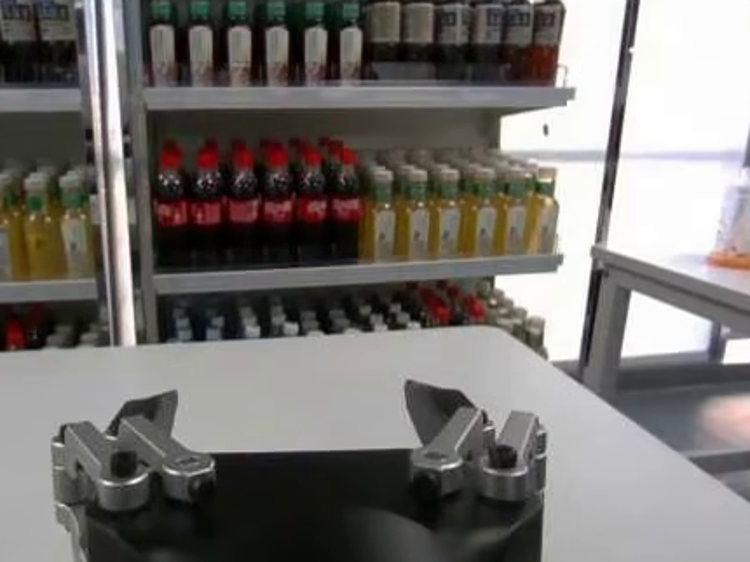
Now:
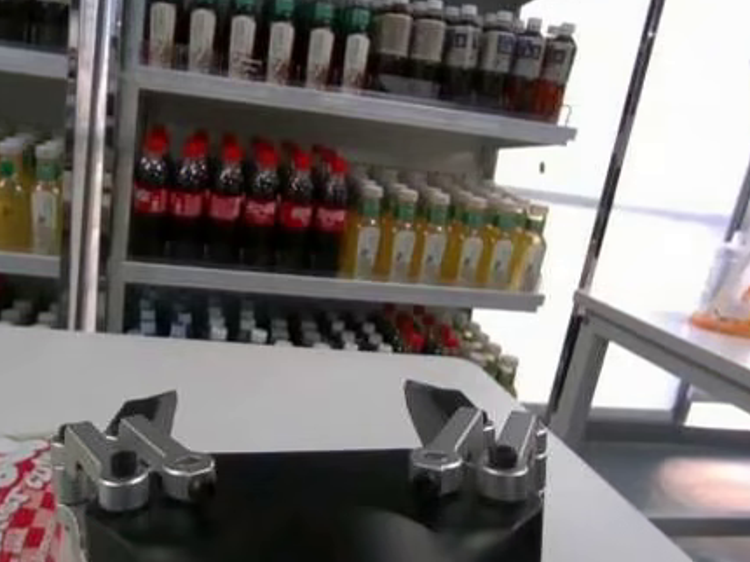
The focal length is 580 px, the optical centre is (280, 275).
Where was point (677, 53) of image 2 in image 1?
out of view
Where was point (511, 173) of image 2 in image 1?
[516, 139]
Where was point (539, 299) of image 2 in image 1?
[558, 258]
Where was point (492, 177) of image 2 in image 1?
[498, 145]
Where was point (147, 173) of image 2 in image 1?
[166, 189]
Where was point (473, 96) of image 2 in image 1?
[469, 71]
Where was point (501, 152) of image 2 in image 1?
[504, 120]
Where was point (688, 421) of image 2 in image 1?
[725, 359]
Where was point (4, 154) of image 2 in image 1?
[30, 189]
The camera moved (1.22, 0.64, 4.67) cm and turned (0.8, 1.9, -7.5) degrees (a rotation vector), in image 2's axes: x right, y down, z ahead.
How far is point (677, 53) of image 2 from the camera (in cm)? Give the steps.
In image 1: out of view, so can't triangulate
Estimated depth ≈ 177.2 cm
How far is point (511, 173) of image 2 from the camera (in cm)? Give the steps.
In image 1: (516, 139)
Lens distortion: small
With the camera's turn undone = (516, 139) rotated by (-0.8, -1.9, 7.5) degrees = (508, 179)
Shift in y = 179 - 173 = 6 px, too small to triangulate
Estimated depth ≈ 158.1 cm
